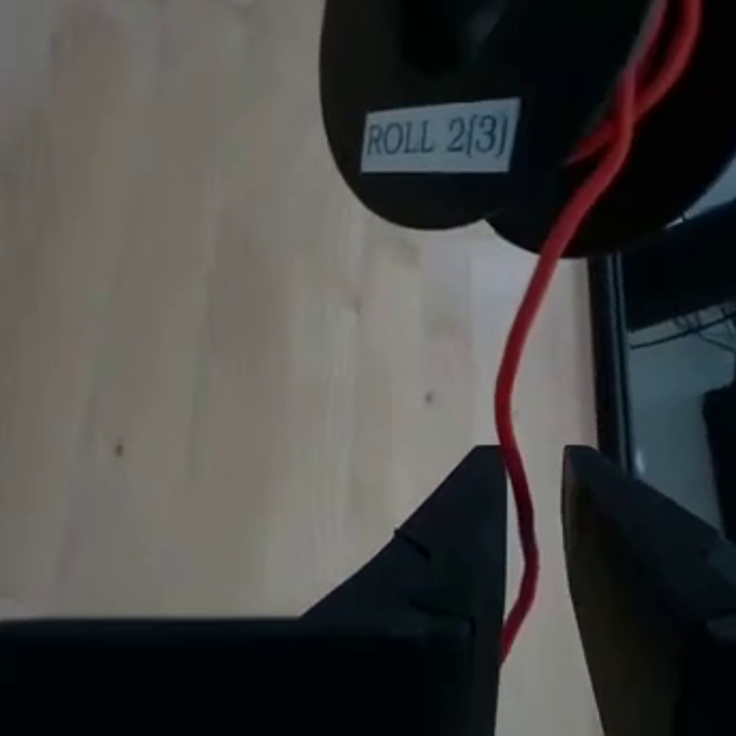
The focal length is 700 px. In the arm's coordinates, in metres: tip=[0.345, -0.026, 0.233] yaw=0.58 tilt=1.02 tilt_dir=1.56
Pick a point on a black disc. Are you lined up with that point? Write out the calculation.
Black disc: pixel (696, 129)
Spot straight below the gripper: (86, 586)
Offset right in the picture ≈ -0.004 m
Offset up in the picture ≈ 0.043 m
Picture right, in the arm's axes = (cos(yaw), sin(yaw)) = (cos(0.58), sin(0.58)) = (0.836, 0.548)
Picture up, in the arm's axes = (-sin(yaw), cos(yaw)) = (-0.548, 0.836)
Move = offset right × picture right + offset up × picture up = -0.004 × (0.836, 0.548) + 0.043 × (-0.548, 0.836) = (-0.027, 0.034) m
Goal = tip + move = (0.345, -0.026) + (-0.027, 0.034) = (0.318, 0.008) m
Distance to move = √((-0.027)² + 0.034²) = 0.043 m
Lined up (within 0.02 m)? 0.043 ≥ 0.02, so no
